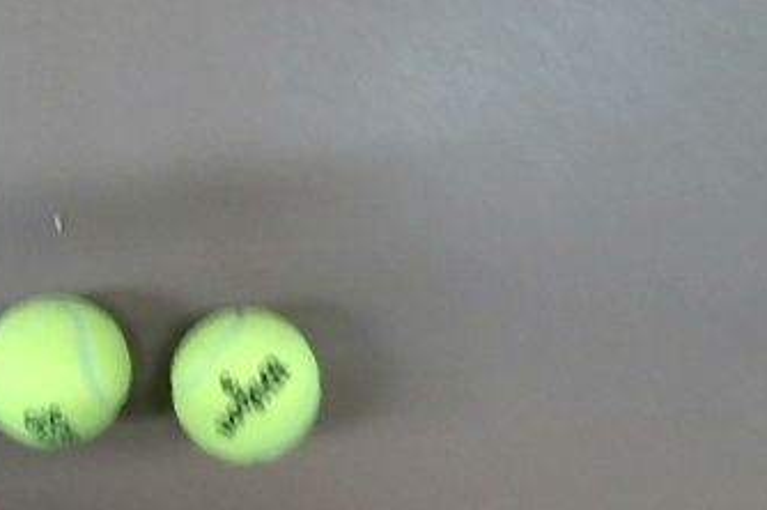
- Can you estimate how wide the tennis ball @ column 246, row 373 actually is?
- 6.4 centimeters.
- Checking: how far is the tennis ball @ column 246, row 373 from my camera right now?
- 38.0 centimeters.
